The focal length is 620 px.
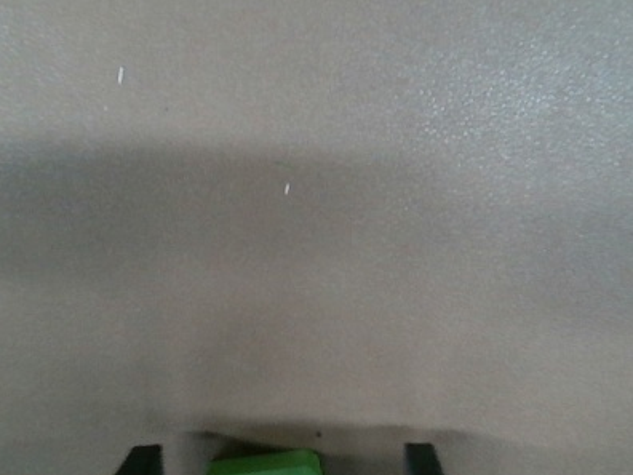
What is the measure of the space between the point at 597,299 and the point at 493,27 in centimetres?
7.2

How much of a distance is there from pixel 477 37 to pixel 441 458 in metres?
0.107

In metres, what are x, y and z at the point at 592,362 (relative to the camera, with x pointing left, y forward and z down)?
(-0.071, 0.157, 0.032)

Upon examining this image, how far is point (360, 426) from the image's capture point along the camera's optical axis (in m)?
0.161

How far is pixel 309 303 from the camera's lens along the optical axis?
15.7cm

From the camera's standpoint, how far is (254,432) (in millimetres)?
163

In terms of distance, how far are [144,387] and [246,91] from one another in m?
0.081

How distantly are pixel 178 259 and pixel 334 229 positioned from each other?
4.0 centimetres

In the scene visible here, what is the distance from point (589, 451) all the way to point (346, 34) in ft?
0.406

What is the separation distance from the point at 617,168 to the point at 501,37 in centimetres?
4.3

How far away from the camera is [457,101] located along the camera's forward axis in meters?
0.150

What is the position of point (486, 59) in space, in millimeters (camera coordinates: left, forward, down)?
(-41, 148, -43)

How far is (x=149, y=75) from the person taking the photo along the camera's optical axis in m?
0.151

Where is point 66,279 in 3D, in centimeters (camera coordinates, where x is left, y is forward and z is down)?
(6.4, 15.9, 1.1)

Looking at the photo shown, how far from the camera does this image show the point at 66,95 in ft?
0.501

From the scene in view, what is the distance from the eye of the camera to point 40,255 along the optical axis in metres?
0.158

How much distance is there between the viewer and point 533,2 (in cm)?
14.6

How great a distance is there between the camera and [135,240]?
0.157 metres
